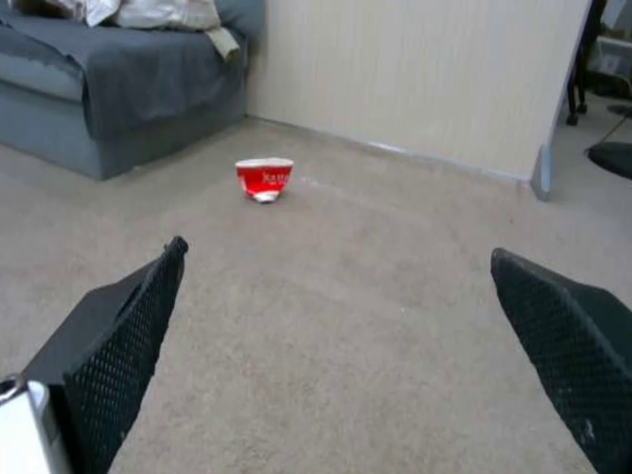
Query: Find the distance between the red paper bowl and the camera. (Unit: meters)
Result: 0.991 metres
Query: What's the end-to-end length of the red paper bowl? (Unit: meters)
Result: 0.138 metres
